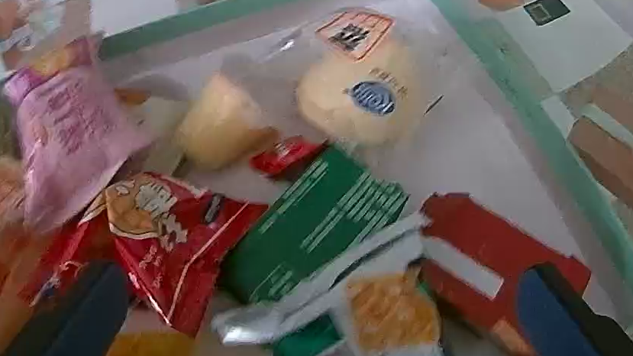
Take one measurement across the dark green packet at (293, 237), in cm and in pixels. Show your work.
Physical size ≈ 7.0 cm
Edge pixels: (224, 292), (372, 176)
Apparent size = √((372 - 224)² + (292 - 176)²) = 188 px
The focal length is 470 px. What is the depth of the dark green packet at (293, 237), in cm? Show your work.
Distance from the camera = focal length · physical size / apparent size = 470 · 7.0 / 188 = 17.5 cm
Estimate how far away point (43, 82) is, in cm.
18.8
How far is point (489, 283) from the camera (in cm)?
15.2
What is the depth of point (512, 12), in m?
0.27
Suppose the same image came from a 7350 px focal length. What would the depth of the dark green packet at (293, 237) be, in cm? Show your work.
Distance from the camera = focal length · physical size / apparent size = 7350 · 7.0 / 188 = 273.7 cm
